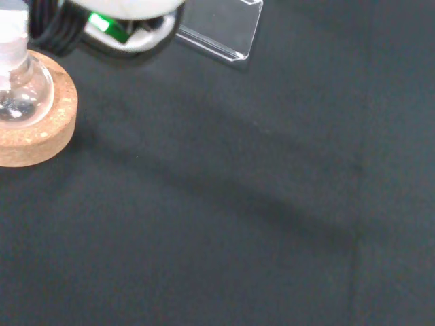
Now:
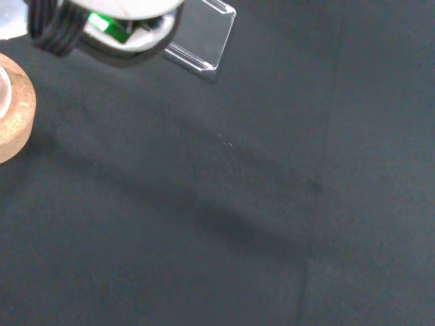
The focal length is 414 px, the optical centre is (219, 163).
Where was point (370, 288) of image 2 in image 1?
[423, 269]
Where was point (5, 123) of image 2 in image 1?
[51, 119]
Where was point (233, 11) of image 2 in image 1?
[260, 1]
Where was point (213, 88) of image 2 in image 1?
[245, 78]
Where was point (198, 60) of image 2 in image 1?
[229, 51]
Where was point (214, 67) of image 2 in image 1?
[245, 56]
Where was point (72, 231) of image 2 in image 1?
[119, 220]
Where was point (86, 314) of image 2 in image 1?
[138, 300]
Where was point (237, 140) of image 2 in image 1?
[273, 126]
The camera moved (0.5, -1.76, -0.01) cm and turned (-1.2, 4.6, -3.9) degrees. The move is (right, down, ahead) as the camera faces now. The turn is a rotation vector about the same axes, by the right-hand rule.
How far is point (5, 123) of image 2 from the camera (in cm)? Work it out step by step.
In image 1: (51, 119)
Lens distortion: small
Without the rotation = (51, 119) rotated by (1.2, -4.6, 3.9) degrees = (14, 95)
Shift in y = 95 - 123 = -28 px
Pixels from centre = 95 - 163 = -68 px
Depth = (focal length * move down - pixels from centre * move ahead) / shift = (414 * (-1.76) - (-68) * (-0.01)) / (-28) = (-728.64 - 0.68) / (-28) = -729.32 / (-28) = 26.0 cm
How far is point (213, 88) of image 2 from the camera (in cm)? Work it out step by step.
In image 1: (245, 78)
Lens distortion: small
Without the rotation = (245, 78) rotated by (1.2, -4.6, 3.9) degrees = (218, 70)
Shift in y = 70 - 88 = -18 px
Pixels from centre = 70 - 163 = -93 px
Depth = (focal length * move down - pixels from centre * move ahead) / shift = (414 * (-1.76) - (-93) * (-0.01)) / (-18) = (-728.64 - 0.93) / (-18) = -729.57 / (-18) = 40.5 cm
